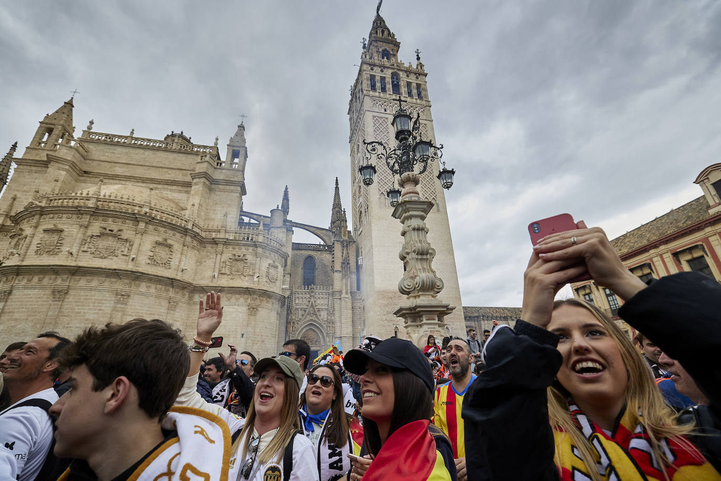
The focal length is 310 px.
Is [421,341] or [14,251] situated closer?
[421,341]

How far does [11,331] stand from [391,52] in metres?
35.5

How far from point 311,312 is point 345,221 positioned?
9852 mm

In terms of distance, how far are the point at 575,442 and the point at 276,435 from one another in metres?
2.10

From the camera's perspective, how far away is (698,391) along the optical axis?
200 centimetres

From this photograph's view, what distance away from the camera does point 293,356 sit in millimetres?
5312

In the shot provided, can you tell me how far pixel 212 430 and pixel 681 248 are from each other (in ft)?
75.1

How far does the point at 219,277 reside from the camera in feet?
67.1

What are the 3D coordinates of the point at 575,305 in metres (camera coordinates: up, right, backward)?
(-0.32, 1.07, -1.52)

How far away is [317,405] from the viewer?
319 cm

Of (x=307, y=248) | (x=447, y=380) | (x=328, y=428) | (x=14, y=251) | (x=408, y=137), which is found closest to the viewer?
(x=328, y=428)

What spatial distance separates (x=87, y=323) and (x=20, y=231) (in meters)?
7.69

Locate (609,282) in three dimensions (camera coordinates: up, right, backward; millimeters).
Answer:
(-137, 809, -998)

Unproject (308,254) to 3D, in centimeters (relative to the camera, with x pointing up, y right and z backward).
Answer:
(-136, -512, -3011)

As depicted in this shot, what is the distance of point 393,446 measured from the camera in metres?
1.61

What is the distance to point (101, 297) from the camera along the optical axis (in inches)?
664

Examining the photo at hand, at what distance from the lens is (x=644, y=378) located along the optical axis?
1.30 meters

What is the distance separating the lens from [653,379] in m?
1.28

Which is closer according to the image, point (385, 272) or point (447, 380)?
point (447, 380)

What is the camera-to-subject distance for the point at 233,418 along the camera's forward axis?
289 cm

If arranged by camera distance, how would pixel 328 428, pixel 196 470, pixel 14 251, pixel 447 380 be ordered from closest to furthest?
pixel 196 470 → pixel 328 428 → pixel 447 380 → pixel 14 251

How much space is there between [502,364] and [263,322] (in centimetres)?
2091

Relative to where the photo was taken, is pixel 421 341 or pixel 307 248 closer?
pixel 421 341
